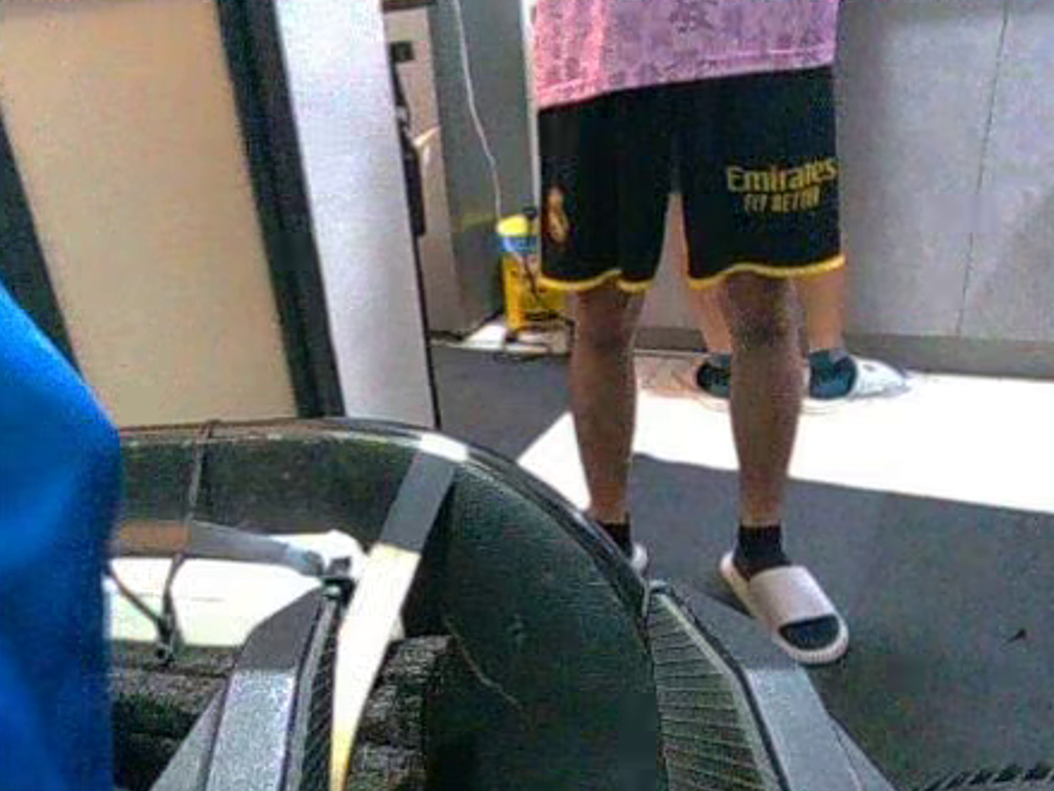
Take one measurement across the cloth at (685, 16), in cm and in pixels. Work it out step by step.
Physical size ≈ 30.3 cm
Edge pixels: (535, 16), (834, 16)
Size in the image = 834 - 535 = 299 px
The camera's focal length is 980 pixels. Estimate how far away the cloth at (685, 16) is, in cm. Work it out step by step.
Distance = focal length * physical size / size in the image = 980 * 30.3 / 299 = 99.3 cm
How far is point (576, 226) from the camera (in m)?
1.123
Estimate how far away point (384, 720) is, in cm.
28.2
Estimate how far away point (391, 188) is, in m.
1.140
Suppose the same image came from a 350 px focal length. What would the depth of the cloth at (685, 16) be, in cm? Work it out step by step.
Distance = focal length * physical size / size in the image = 350 * 30.3 / 299 = 35.5 cm
